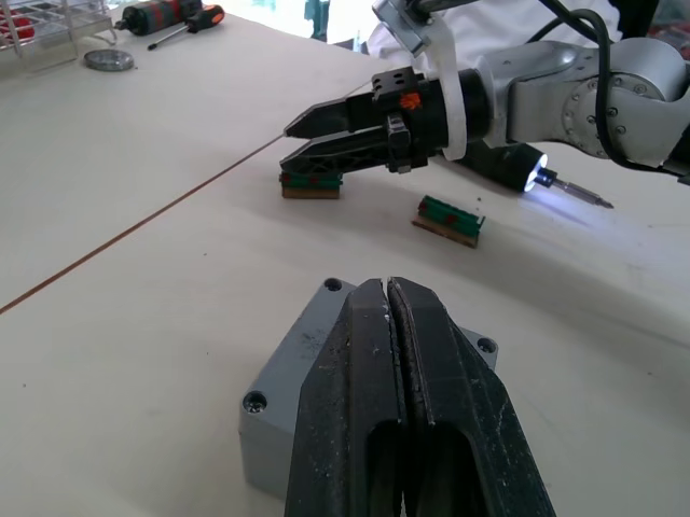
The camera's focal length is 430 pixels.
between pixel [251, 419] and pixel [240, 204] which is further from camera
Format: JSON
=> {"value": "pixel [240, 204]"}
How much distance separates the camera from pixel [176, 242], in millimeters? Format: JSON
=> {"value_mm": 267}
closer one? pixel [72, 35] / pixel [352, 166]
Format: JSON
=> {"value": "pixel [352, 166]"}
